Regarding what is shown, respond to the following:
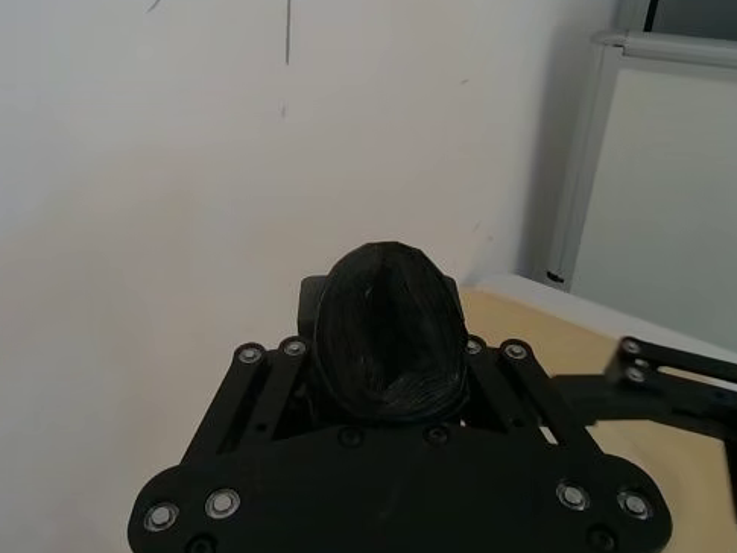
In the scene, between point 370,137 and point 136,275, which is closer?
point 136,275

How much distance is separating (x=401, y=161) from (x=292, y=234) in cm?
10.8

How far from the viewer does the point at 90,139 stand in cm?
22.0

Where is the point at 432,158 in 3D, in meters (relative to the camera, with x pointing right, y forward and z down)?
(0.048, 0.446, -0.089)

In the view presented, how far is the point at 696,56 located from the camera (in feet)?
1.78

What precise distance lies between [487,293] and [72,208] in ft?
1.11

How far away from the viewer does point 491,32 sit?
45.4 centimetres

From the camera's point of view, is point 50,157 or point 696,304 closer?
point 50,157

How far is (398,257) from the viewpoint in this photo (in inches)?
6.27

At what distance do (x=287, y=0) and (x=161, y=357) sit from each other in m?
0.18

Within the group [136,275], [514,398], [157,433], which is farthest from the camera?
[157,433]

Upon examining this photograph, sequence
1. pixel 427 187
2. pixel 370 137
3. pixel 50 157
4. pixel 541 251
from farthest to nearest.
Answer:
pixel 541 251 > pixel 427 187 > pixel 370 137 > pixel 50 157

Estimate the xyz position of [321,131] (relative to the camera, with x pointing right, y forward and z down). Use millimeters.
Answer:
(-26, 327, -80)

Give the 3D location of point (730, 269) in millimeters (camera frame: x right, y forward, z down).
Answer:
(370, 612, -7)

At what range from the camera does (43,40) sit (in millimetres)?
191

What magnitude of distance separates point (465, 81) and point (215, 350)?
273mm

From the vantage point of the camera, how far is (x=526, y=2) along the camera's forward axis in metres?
0.49

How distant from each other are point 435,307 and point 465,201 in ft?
1.27

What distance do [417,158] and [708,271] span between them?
382mm

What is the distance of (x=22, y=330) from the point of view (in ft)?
0.74

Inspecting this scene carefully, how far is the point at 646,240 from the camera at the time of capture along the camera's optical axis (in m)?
0.64

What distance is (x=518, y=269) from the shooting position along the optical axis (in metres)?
0.75
